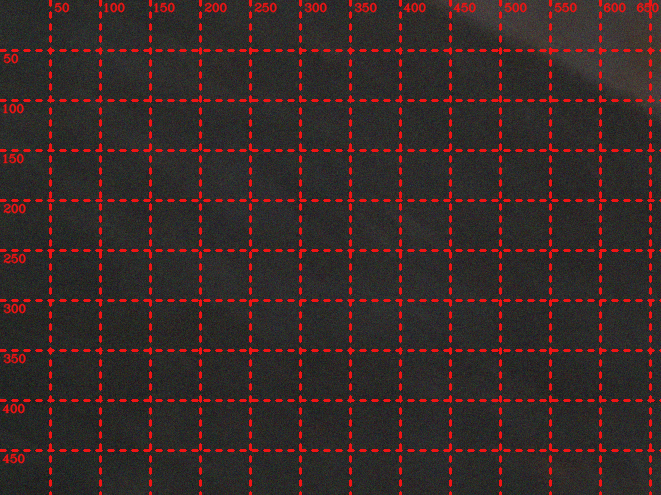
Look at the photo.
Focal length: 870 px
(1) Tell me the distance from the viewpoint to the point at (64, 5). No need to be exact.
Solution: approx. 46 cm
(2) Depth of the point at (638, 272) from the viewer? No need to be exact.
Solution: approx. 45 cm
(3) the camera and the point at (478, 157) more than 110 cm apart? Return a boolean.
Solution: false
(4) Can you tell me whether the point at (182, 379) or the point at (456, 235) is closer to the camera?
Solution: the point at (182, 379)
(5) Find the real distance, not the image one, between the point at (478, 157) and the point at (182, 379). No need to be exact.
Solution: approx. 22 cm
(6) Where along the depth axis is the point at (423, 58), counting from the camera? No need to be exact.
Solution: approx. 53 cm
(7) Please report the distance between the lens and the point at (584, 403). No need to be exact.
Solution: approx. 38 cm
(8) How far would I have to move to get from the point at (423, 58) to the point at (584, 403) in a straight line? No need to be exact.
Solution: approx. 24 cm
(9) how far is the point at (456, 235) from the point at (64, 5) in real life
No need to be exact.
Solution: approx. 24 cm
